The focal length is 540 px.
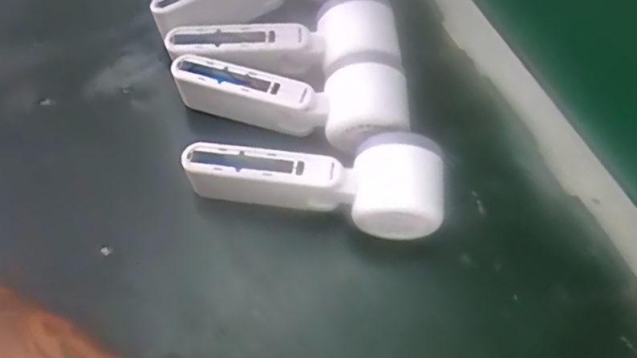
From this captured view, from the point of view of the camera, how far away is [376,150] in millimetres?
343

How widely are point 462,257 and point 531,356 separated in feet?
0.247

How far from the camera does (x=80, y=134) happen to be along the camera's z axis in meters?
0.381

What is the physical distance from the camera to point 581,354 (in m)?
0.347

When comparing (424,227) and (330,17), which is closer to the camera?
(424,227)

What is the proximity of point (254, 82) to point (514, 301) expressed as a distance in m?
0.229

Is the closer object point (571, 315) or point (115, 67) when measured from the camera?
point (571, 315)

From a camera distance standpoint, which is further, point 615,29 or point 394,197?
point 615,29

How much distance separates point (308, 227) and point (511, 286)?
14.0cm

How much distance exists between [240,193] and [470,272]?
163 mm

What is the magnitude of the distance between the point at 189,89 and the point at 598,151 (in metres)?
0.692

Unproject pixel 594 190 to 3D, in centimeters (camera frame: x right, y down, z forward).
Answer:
(19.9, 0.8, 39.1)

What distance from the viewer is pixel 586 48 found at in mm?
792

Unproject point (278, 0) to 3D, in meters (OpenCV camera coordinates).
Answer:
(-0.032, -0.142, 0.431)

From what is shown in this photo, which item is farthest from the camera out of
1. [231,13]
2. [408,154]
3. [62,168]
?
[231,13]

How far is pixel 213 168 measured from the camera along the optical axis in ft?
1.123

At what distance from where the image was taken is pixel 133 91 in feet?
1.316

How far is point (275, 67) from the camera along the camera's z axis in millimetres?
402

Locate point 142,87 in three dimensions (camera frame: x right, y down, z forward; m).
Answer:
(-0.131, -0.068, 0.403)

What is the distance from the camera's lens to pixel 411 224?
0.347 metres

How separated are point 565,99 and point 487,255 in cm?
55.3

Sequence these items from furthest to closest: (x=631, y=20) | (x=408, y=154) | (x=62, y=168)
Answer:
(x=631, y=20)
(x=62, y=168)
(x=408, y=154)

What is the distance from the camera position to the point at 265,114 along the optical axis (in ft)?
1.259
